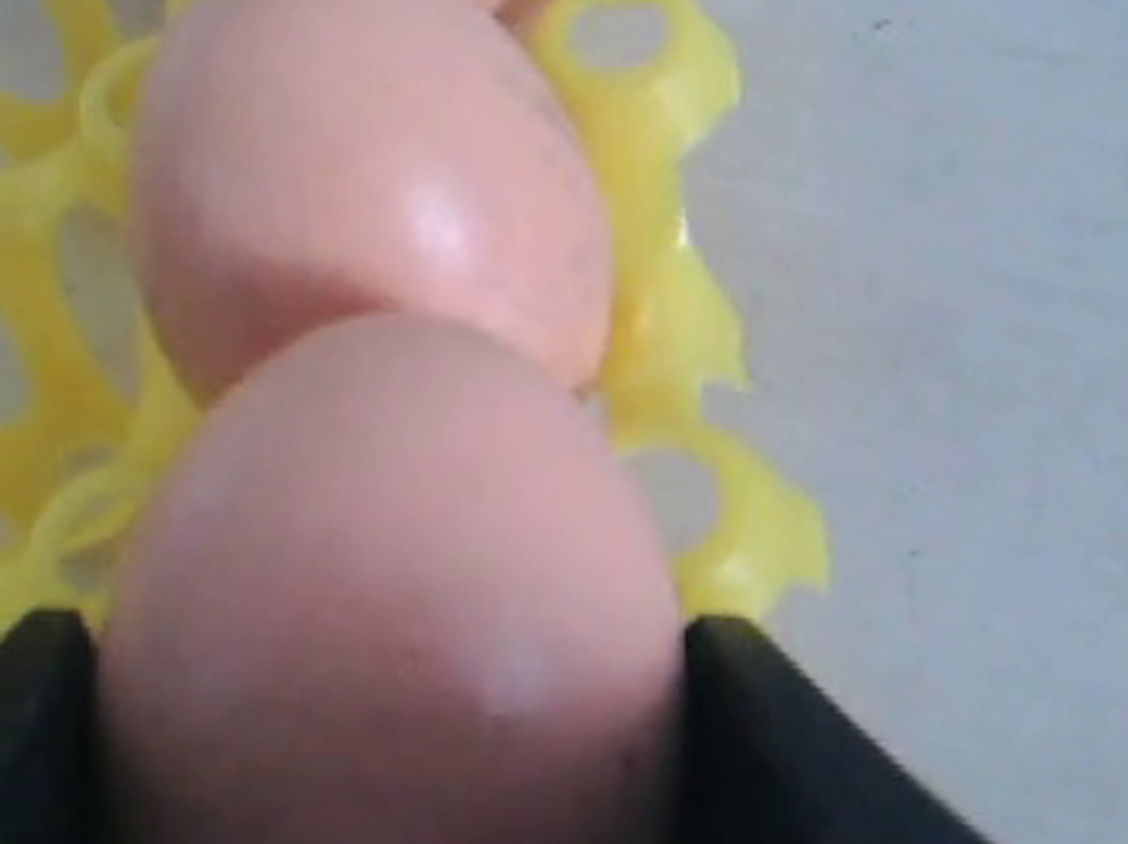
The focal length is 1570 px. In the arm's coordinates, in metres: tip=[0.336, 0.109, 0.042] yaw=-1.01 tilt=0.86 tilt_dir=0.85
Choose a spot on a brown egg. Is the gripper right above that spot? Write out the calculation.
Brown egg: pixel (387, 664)
Spot straight below the gripper: (389, 725)
Offset right in the image ~ 0.009 m
Offset up in the image ~ -0.003 m
Image right, in the arm's axes = (cos(yaw), sin(yaw)) = (cos(-1.01), sin(-1.01)) = (0.532, -0.847)
Image up, in the arm's axes = (-sin(yaw), cos(yaw)) = (0.847, 0.532)
Move = offset right * image right + offset up * image up = 0.009 * (0.532, -0.847) + (-0.003) * (0.847, 0.532) = (0.002, -0.009) m
Target = tip + move = (0.336, 0.109) + (0.002, -0.009) = (0.338, 0.100) m
Distance to move = sqrt(0.002**2 + (-0.009)**2) = 0.009 m
Lined up (within 0.02 m)? 0.009 < 0.02, so yes
